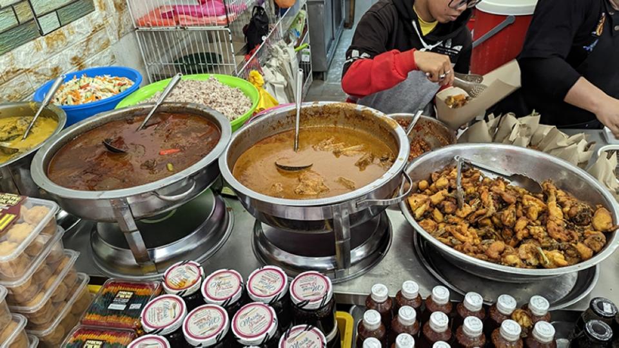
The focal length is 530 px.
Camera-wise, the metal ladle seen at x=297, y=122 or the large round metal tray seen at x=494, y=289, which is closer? large round metal tray
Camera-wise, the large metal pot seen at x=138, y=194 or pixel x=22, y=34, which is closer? large metal pot seen at x=138, y=194
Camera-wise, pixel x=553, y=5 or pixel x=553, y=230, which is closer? pixel x=553, y=230
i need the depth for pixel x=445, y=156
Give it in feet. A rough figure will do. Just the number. 5
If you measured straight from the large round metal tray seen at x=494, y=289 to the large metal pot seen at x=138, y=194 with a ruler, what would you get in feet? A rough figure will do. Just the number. 3
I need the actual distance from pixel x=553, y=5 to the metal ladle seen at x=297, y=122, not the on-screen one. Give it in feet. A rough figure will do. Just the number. 3
